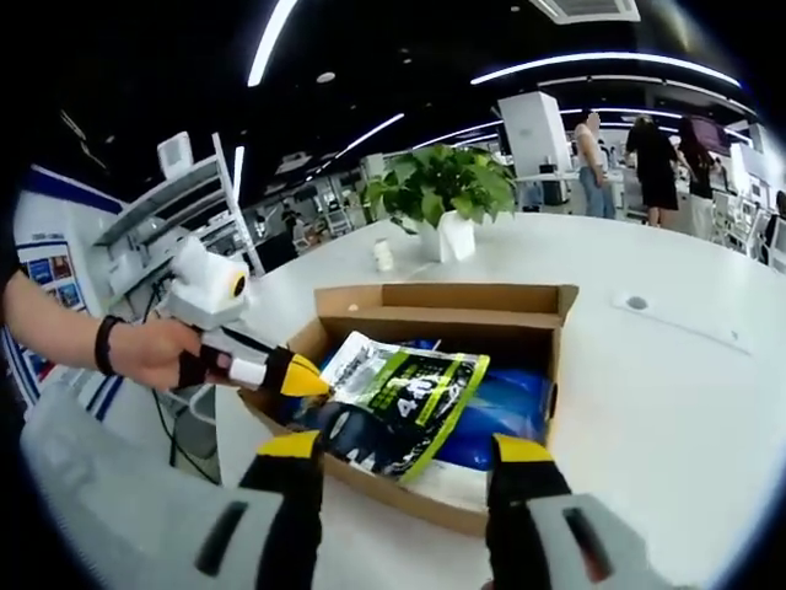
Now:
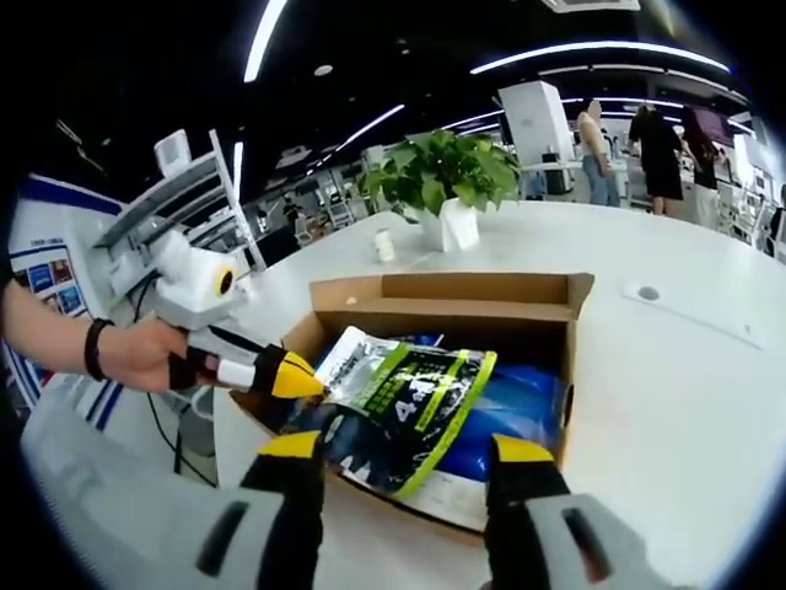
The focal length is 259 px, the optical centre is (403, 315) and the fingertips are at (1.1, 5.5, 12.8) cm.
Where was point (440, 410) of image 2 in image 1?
[438, 407]
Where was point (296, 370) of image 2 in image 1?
[304, 370]
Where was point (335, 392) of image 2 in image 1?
[340, 392]
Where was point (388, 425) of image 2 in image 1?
[391, 420]
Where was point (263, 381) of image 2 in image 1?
[273, 379]
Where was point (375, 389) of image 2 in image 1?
[378, 388]
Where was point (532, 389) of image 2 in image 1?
[521, 389]
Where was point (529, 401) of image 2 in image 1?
[519, 400]
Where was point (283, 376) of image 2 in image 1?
[292, 375]
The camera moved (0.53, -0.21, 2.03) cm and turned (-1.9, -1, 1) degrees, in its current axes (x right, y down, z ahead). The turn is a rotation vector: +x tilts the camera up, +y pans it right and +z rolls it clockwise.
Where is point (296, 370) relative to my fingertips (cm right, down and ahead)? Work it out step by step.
Same point in image 1: (304, 370)
Lens distortion: small
With the camera's turn undone = (304, 370) rotated by (1.9, 1, -1) degrees = (311, 362)
Disparity in x = 311 - 296 = 15 px
Pixels from centre = 311 - 403 = -92 px
Depth = (focal length * move right - pixels from centre * move ahead) / disparity = (259 * 0.53 - (-92) * 2.03) / 15 = (137.27 - (-186.76)) / 15 = 324.03 / 15 = 21.6 cm
Right of the camera: about -9.7 cm
Down from the camera: about 4.9 cm
Offset = (right, down, depth) - fingertips = (-9.7, 4.9, 21.6) - (1.1, 5.5, 12.8) = (-10.8, -0.6, 8.8) cm
Between the fingers? no
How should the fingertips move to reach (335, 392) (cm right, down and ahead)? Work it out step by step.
Same point in image 1: (340, 392)
Lens distortion: small
With the camera's turn undone = (340, 392) rotated by (1.9, 1, -1) degrees = (347, 383)
Disparity in x = 347 - 335 = 12 px
Pixels from centre = 347 - 403 = -56 px
Depth = (focal length * move right - pixels from centre * move ahead) / disparity = (259 * 0.53 - (-56) * 2.03) / 12 = (137.27 - (-113.68)) / 12 = 250.95 / 12 = 20.9 cm
Right of the camera: about -5.8 cm
Down from the camera: about 6.6 cm
Offset = (right, down, depth) - fingertips = (-5.8, 6.6, 20.9) - (1.1, 5.5, 12.8) = (-6.9, 1.1, 8.1) cm
Between the fingers? no
